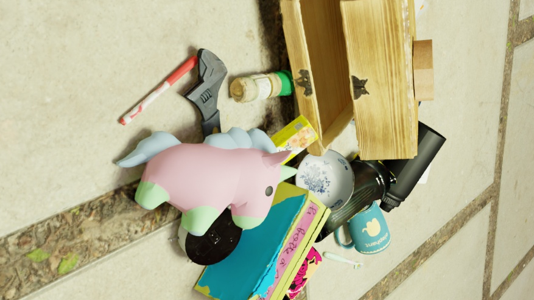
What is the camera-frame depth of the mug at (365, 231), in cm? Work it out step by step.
Edge pixels: (336, 242), (382, 211)
True span across the line of sight ≈ 11.7 cm
Span in pixels = √((382 - 336)² + (242 - 211)²) = 55 px
Focal length ≈ 560 px
Distance = focal length × true span / span in pixels = 560 × 11.7 / 55 = 119.1 cm
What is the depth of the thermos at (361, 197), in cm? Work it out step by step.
Edge pixels: (357, 158), (320, 241)
True span across the line of sight ≈ 17.6 cm
Span in pixels = √((357 - 320)² + (241 - 158)²) = 91 px
Distance = focal length × true span / span in pixels = 560 × 17.6 / 91 = 108.3 cm
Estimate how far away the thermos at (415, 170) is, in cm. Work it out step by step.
Edge pixels: (434, 129), (379, 207)
True span across the line of sight ≈ 20.1 cm
Span in pixels = √((434 - 379)² + (207 - 129)²) = 95 px
Distance = focal length × true span / span in pixels = 560 × 20.1 / 95 = 118.5 cm
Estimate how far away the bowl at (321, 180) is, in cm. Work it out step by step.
Edge pixels: (302, 160), (351, 195)
True span across the line of sight ≈ 10.9 cm
Span in pixels = √((351 - 302)² + (195 - 160)²) = 60 px
Distance = focal length × true span / span in pixels = 560 × 10.9 / 60 = 101.7 cm
